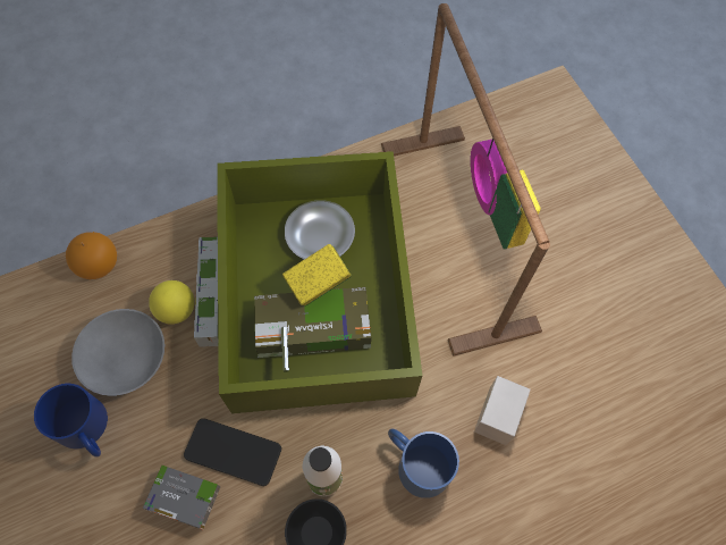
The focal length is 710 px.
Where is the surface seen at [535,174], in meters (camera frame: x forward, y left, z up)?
(1.344, -0.331, 0.187)

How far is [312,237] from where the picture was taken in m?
1.273

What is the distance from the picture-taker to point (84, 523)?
107.4cm

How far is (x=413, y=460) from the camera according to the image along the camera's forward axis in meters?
1.113

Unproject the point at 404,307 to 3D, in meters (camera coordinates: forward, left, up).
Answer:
(1.102, -0.065, -0.054)

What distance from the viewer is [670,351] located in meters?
1.198

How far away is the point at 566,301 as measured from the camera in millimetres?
1234

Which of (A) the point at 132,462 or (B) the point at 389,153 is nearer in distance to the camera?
(A) the point at 132,462

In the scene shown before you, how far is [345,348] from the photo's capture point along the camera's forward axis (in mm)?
1171

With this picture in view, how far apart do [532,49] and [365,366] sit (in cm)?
174.9

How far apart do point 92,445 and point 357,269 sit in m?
0.509

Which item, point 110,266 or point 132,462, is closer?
point 132,462

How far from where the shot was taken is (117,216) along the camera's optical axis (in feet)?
7.253

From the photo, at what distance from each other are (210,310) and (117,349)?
0.170 metres

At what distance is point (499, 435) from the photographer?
3.586 ft

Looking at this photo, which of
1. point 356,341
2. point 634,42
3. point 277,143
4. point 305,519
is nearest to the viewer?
point 305,519

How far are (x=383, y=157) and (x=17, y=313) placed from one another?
0.676 meters
